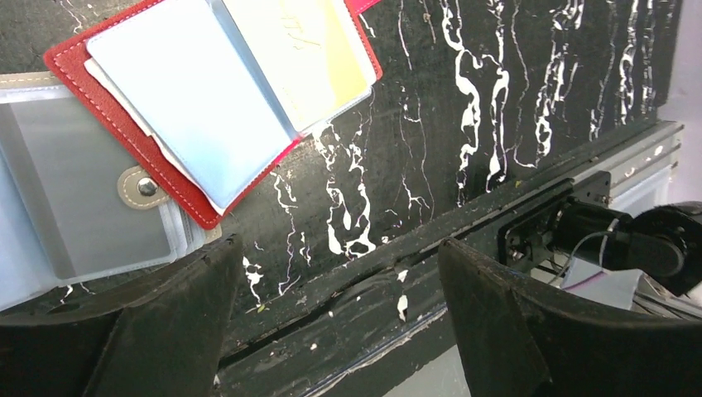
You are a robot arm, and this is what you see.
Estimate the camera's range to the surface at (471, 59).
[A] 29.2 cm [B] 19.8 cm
[A]
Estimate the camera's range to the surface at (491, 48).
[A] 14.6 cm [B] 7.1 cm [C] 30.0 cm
[C]
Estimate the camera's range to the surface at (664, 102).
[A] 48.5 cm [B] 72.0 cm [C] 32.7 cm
[A]
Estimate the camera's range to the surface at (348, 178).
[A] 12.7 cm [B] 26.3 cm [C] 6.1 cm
[B]
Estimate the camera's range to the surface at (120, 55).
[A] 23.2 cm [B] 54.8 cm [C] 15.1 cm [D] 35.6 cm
[C]
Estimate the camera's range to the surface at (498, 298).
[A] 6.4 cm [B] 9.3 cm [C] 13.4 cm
[B]
